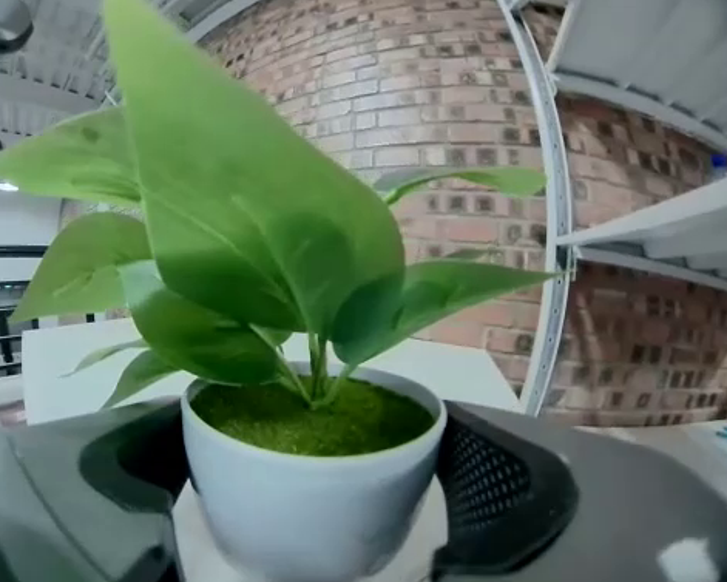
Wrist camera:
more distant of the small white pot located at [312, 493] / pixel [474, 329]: pixel [474, 329]
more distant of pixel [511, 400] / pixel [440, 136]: pixel [440, 136]
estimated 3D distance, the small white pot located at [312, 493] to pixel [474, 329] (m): 0.552
